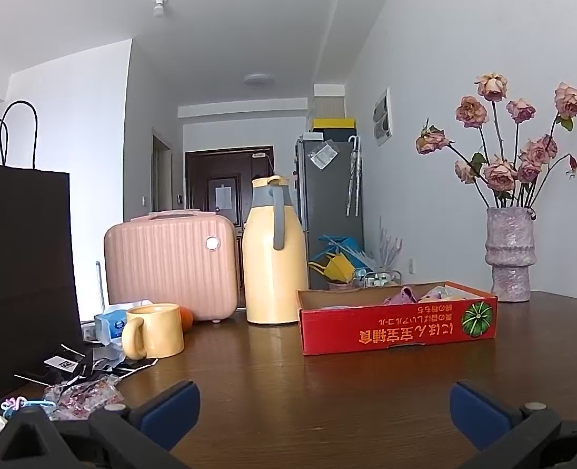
Input: From where the camera stands, is pixel x=23, y=219 or the table seen at x=380, y=387 closer?
A) pixel x=23, y=219 B) the table seen at x=380, y=387
Output: B) the table seen at x=380, y=387
Input: I'm trying to figure out if pixel x=320, y=241 or pixel x=58, y=0 is closer to the camera. Which?
A) pixel x=58, y=0 B) pixel x=320, y=241
Output: A) pixel x=58, y=0
Input: Please tell me the depth of pixel x=380, y=321 as seen from the camera.
A) 0.85 m B) 0.57 m
Output: B) 0.57 m
Input: Figure out the depth difference between pixel x=297, y=167 and the closer pixel x=84, y=235
A) 1.51 m B) 2.89 m C) 0.79 m D) 0.41 m
Output: C) 0.79 m
Input: how far is it pixel x=84, y=235 to the table seen at x=380, y=387
A) 8.78 m B) 3.05 m C) 5.18 m
Output: B) 3.05 m
Input: need distance pixel x=349, y=144 to pixel x=58, y=0
A) 4.20 m B) 2.78 m C) 1.84 m D) 6.33 m
Output: B) 2.78 m
Input: Can you tell how far pixel x=349, y=144 is from the camera?
A) 12.66 m B) 6.66 m C) 3.50 m D) 1.84 m
Output: C) 3.50 m
